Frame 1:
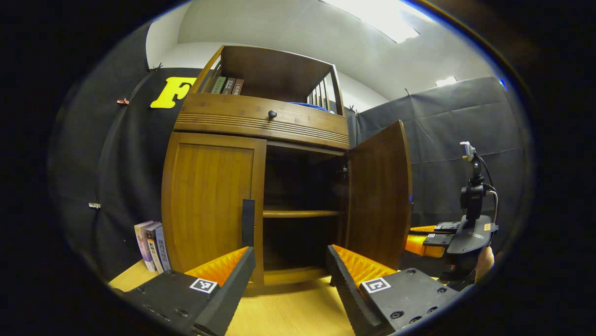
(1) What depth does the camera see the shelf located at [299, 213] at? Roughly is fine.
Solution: Approx. 44 centimeters
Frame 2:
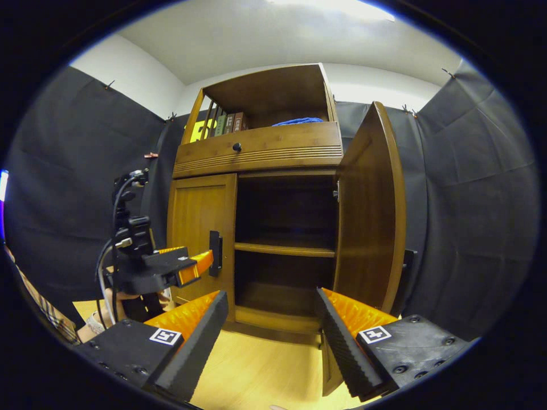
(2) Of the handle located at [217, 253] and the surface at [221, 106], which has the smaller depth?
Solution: The handle located at [217, 253]
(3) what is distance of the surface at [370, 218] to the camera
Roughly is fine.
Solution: Approx. 20 centimeters
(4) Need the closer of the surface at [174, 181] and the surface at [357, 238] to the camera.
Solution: The surface at [357, 238]
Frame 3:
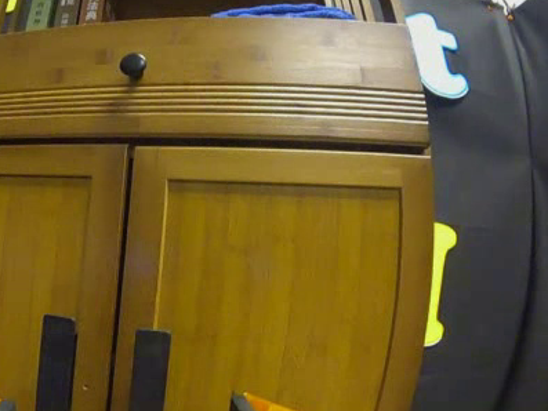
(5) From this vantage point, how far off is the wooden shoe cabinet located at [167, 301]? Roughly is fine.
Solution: Approx. 37 centimeters
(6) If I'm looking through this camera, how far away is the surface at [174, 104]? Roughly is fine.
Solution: Approx. 40 centimeters
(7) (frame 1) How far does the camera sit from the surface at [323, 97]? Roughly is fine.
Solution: Approx. 85 centimeters
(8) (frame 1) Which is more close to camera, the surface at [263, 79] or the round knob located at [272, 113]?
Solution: The round knob located at [272, 113]
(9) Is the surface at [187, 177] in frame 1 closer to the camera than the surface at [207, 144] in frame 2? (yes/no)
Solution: Yes
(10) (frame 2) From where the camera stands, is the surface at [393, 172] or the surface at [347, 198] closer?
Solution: The surface at [393, 172]
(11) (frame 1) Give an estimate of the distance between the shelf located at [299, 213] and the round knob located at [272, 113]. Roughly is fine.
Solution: Approx. 34 centimeters
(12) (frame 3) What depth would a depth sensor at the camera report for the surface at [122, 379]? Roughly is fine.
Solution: Approx. 35 centimeters
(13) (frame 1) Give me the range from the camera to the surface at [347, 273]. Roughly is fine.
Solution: Approx. 9 centimeters
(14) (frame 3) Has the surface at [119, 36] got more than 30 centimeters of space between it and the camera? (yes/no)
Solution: Yes
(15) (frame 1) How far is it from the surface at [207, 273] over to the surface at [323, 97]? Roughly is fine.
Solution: Approx. 99 centimeters
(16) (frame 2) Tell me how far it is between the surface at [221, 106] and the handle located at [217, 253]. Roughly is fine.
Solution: Approx. 89 centimeters
